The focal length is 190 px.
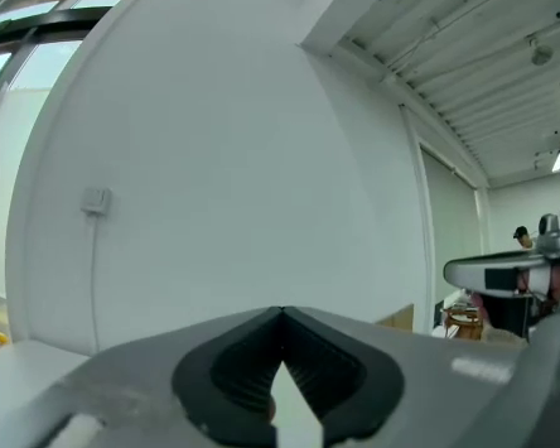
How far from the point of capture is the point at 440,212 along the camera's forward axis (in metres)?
1.85

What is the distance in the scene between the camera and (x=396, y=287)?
3.421 feet

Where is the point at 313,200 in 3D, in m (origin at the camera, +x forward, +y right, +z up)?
(0.827, 0.148, 0.105)

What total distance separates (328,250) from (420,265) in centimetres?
90.7

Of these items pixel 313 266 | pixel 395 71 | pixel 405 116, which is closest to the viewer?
pixel 313 266

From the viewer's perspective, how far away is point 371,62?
1074 mm

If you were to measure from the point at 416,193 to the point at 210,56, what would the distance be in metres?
1.62

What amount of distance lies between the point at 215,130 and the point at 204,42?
528mm

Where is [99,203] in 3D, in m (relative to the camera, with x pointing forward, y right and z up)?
(0.474, -0.586, 0.056)

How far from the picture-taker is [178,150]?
23.58 inches

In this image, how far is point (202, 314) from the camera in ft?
1.95

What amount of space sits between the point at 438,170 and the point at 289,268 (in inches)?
97.62

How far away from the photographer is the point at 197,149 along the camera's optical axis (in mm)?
629

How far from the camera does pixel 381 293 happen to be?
97.4 centimetres

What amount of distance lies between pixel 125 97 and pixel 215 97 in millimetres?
359

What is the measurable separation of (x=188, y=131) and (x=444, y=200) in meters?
2.76

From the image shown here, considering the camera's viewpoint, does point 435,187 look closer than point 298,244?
No

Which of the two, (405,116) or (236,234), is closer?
(236,234)

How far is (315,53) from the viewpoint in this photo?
0.96 metres

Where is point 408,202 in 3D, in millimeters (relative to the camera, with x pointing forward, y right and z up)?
(1199, 906, 141)

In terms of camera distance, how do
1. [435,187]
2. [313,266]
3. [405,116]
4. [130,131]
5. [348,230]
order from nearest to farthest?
[130,131], [313,266], [348,230], [405,116], [435,187]

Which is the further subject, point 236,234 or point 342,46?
point 342,46

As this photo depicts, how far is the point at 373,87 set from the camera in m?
1.22
